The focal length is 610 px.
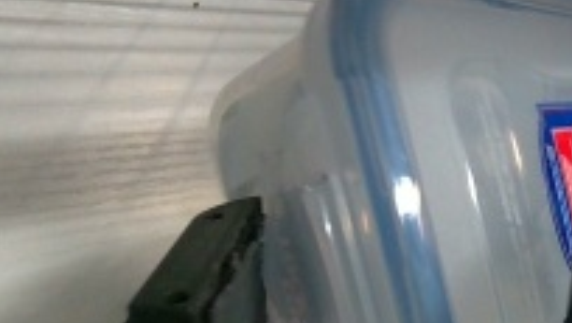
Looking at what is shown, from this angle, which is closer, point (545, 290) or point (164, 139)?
point (545, 290)

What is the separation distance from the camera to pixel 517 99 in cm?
10.8

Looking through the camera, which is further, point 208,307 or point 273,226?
point 273,226

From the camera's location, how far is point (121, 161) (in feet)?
0.487

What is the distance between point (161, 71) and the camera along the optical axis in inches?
6.86

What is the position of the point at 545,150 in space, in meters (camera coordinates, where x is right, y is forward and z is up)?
(0.049, 0.111, 0.002)

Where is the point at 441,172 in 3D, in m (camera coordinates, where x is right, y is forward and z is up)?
(0.023, 0.087, -0.002)

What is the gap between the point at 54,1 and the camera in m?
0.172

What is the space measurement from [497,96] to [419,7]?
22mm

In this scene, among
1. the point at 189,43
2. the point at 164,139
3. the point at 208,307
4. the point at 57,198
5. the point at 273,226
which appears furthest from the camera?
the point at 189,43

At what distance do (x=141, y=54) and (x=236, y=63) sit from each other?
30mm

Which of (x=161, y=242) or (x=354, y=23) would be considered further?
(x=161, y=242)

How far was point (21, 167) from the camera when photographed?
136 mm

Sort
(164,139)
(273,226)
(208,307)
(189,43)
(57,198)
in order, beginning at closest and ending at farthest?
(208,307) < (273,226) < (57,198) < (164,139) < (189,43)

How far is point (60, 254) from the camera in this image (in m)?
0.127

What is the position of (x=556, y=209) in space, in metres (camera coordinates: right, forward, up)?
(0.050, 0.108, -0.009)

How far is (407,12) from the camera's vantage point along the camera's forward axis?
9.2cm

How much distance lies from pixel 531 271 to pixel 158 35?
0.127 m

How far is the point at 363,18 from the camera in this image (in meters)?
0.086

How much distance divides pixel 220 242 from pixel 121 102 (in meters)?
0.086

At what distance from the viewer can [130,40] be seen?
17.6 centimetres

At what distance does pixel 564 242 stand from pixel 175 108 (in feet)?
0.344
